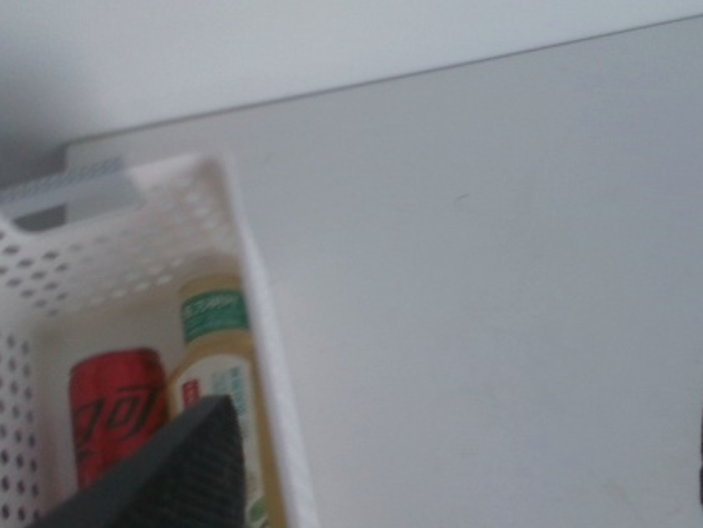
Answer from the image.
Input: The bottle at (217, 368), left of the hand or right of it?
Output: left
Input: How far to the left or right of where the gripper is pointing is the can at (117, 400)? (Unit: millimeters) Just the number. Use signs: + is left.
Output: +201
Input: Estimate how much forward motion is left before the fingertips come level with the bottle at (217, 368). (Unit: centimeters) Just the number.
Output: 28.8
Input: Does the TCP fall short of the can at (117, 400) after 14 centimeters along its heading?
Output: yep
